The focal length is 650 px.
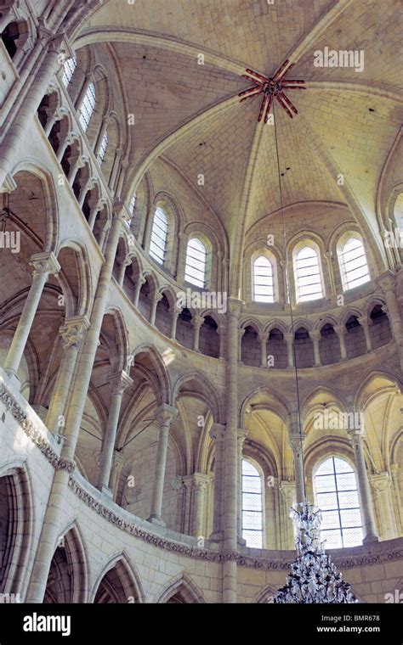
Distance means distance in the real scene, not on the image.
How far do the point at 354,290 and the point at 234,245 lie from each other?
4510 millimetres

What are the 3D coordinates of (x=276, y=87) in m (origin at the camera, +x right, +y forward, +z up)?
(2.48, 21.50, 7.74)

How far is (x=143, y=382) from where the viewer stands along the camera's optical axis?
67.5ft

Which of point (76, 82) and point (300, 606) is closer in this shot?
point (300, 606)

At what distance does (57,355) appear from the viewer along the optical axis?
62.3ft

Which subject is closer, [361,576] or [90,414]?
[361,576]

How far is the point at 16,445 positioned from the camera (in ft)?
38.5

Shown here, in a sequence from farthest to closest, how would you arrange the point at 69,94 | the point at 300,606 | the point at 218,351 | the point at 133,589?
the point at 218,351
the point at 69,94
the point at 133,589
the point at 300,606

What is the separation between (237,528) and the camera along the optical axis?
1667 centimetres

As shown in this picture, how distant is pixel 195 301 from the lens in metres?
21.3

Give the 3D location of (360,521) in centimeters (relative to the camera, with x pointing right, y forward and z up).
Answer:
(470, 1934, -590)

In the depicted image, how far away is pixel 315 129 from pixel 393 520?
13.2 meters

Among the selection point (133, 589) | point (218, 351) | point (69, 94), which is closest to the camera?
point (133, 589)

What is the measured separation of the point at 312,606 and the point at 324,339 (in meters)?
16.9

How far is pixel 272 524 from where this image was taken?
2017 cm

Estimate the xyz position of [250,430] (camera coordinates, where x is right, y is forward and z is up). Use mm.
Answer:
(1674, 22359, -3711)

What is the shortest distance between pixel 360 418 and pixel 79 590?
370 inches

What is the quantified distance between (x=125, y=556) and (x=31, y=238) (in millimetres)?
8160

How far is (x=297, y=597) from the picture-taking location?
11180 mm

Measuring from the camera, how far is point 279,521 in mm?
20172

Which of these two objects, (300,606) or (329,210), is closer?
(300,606)

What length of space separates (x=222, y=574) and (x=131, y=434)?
6865 mm

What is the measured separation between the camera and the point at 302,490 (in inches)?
678
